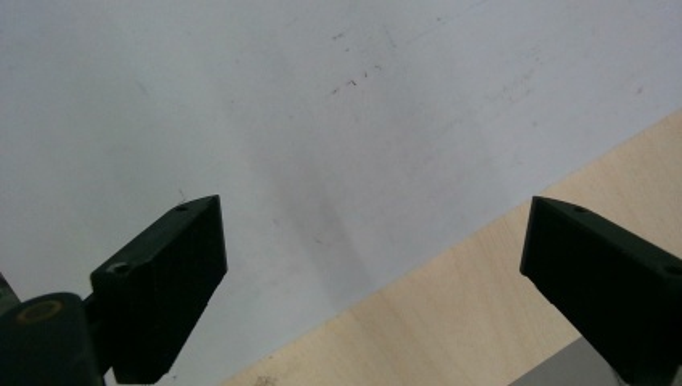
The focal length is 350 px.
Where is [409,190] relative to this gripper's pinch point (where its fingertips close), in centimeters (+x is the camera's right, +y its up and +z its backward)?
(3.2, 0.8, -9.6)

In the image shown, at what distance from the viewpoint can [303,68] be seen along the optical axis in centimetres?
19.8

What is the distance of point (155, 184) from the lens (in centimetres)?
19.1

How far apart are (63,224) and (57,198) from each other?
1.4cm

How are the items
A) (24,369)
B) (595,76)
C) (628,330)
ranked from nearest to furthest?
(24,369) → (628,330) → (595,76)

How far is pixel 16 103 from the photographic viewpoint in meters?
0.182

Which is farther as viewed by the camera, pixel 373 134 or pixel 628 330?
pixel 373 134

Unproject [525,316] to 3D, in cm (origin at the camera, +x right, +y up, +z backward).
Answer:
(12.2, -8.2, -22.9)

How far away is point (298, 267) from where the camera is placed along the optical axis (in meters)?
0.203

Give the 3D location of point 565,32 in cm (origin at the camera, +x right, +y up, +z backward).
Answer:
(14.0, 9.9, -21.5)

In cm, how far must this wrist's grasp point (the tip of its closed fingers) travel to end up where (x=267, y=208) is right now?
10.0

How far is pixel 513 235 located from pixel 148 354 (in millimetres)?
214

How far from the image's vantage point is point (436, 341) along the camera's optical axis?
22.4 cm

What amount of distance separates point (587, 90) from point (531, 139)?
49mm

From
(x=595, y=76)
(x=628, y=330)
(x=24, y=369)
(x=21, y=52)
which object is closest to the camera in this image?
(x=24, y=369)

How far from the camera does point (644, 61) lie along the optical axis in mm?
222

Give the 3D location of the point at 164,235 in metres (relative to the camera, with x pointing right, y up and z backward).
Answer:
(-0.037, -0.009, -0.073)

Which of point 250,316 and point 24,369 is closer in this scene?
point 24,369

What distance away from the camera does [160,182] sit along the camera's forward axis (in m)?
0.192

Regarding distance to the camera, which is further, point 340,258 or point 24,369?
point 340,258

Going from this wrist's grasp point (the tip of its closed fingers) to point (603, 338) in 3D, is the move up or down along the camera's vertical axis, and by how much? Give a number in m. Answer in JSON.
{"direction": "down", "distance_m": 0.025}

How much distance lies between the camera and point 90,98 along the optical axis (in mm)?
186

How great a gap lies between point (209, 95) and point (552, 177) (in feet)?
0.695

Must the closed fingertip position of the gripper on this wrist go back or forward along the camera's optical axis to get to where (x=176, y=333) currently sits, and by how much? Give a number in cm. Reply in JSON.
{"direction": "back", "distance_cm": 3.8}

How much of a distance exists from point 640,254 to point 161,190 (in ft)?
0.659

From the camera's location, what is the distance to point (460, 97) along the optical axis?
20.9cm

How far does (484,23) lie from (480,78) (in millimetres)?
33
